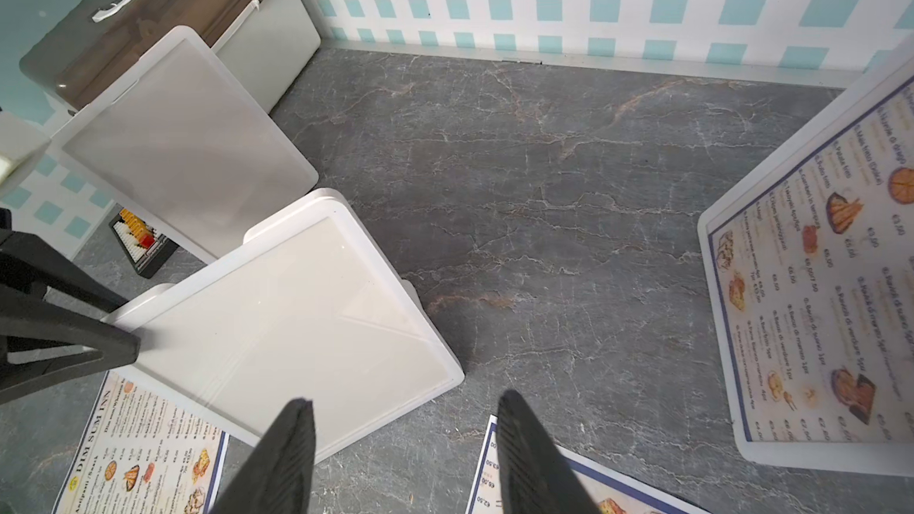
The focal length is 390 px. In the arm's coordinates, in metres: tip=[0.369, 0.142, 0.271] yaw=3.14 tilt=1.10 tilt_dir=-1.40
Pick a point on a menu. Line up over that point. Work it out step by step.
Menu: at (843, 257)
Where the gripper would land: (513, 480)
Offset right in the picture: about 0.192 m
Offset up in the picture: about 0.083 m
Picture right, in the arm's axes = (cos(yaw), sin(yaw)) = (cos(3.14), sin(3.14)) = (-1.000, 0.002)
Picture up, in the arm's axes = (-sin(yaw), cos(yaw)) = (-0.002, -1.000)
Move = offset right * picture right + offset up * picture up = 0.192 * (-1.000, 0.002) + 0.083 * (-0.002, -1.000) = (-0.192, -0.083) m
Goal = tip + move = (0.369, 0.142) + (-0.192, -0.083) = (0.177, 0.059) m
Distance to move = sqrt((-0.192)^2 + (-0.083)^2) = 0.209 m
Lined up already (within 0.02 m)? 0.209 >= 0.02, so no
